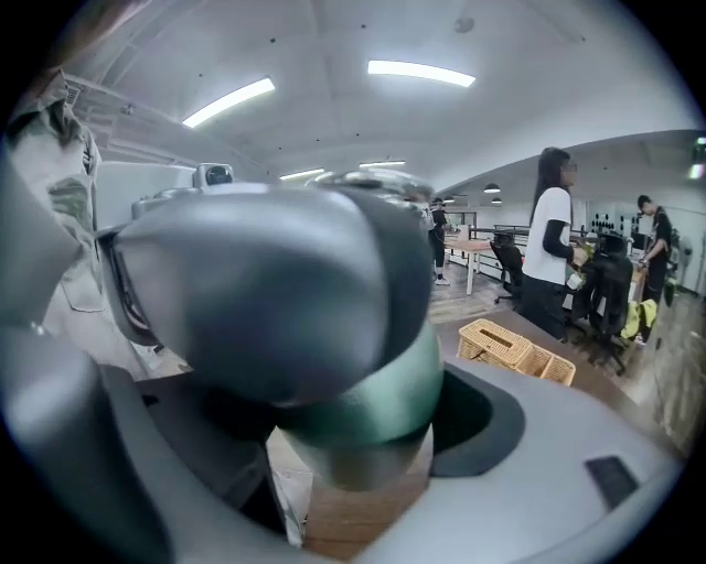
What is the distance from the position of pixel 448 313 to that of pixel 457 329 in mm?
1818

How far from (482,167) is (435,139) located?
2136mm

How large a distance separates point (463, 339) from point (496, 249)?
198.8 centimetres

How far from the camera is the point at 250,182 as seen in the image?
428.8 cm

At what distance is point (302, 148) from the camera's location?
4.178 meters

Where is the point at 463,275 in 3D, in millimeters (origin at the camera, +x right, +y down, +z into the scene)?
(2555, -70, 3449)

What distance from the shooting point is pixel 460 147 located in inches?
125.41

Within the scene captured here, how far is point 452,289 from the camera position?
2.882 metres

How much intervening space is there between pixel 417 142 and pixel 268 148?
4.551 metres

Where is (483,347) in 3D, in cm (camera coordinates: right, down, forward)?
(32.8, 17.4, 33.9)

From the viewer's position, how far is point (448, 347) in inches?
20.10

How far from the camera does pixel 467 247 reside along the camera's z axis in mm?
2451

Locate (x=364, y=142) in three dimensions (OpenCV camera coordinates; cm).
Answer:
(33.4, -419.9, 426.6)

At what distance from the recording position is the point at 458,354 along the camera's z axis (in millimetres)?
451

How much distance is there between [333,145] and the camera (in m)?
4.276

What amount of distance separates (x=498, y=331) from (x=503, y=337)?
0.034 m

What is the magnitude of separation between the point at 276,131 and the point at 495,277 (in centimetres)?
628.1

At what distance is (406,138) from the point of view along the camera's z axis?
4015mm
